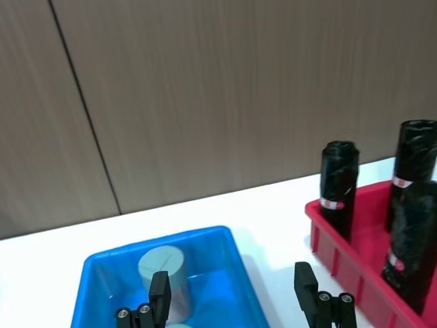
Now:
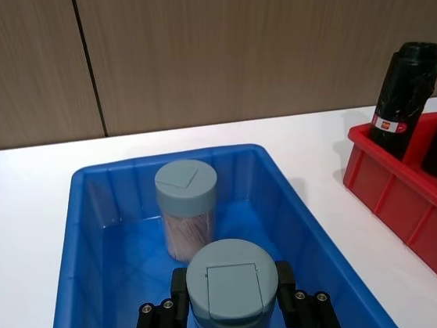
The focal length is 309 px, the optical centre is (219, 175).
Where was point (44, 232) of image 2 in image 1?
[68, 302]
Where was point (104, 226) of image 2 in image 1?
[111, 296]
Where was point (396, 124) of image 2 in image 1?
[335, 203]
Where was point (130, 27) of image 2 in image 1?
[132, 134]
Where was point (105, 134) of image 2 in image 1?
[119, 212]
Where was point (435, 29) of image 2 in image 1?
[397, 99]
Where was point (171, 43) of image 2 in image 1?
[165, 140]
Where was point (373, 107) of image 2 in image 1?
hidden
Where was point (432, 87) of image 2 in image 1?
[356, 174]
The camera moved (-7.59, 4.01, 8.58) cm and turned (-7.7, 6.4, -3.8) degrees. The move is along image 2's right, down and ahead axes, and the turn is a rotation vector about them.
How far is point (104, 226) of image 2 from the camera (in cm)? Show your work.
Match in image 1: (111, 296)
Lens distortion: small
With the camera's turn undone = (111, 296) rotated by (7.7, -6.4, 3.8) degrees = (69, 246)
Disparity in x = 69 - 104 = -35 px
Pixels from centre = 69 - 219 = -150 px
Depth = (focal length × move right - pixels from centre × move ahead) / disparity = (309 × (-7.59) - (-150) × 8.58) / (-35) = (-2345.31 - (-1287)) / (-35) = -1058.31 / (-35) = 30.2 cm
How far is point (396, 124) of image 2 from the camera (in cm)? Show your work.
Match in image 1: (335, 203)
Lens distortion: small
With the camera's turn undone = (335, 203) rotated by (7.7, -6.4, 3.8) degrees = (296, 167)
Disparity in x = 296 - 396 = -100 px
Pixels from centre = 296 - 219 = 77 px
Depth = (focal length × move right - pixels from centre × move ahead) / disparity = (309 × (-7.59) - 77 × 8.58) / (-100) = (-2345.31 - 660.66) / (-100) = -3005.97 / (-100) = 30.1 cm
